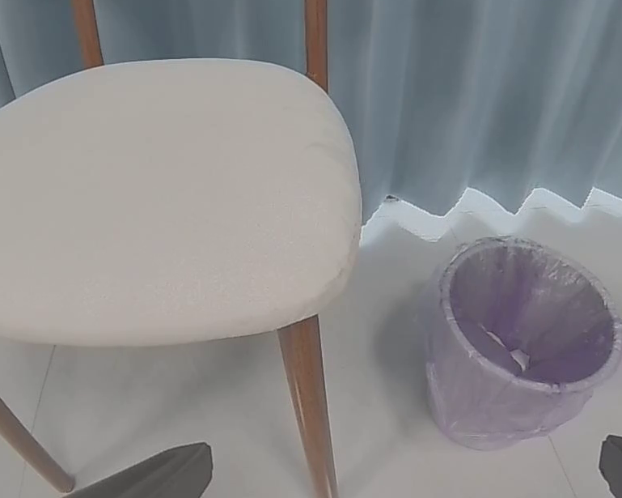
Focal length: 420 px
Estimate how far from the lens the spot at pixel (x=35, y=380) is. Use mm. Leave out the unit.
729
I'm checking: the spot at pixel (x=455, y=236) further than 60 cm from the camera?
yes
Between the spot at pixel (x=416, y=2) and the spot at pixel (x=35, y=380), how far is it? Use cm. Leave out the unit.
98.1
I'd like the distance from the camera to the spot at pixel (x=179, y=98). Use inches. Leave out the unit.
15.3
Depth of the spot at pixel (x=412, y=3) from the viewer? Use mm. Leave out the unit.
627
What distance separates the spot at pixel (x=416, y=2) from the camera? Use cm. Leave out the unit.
64.5
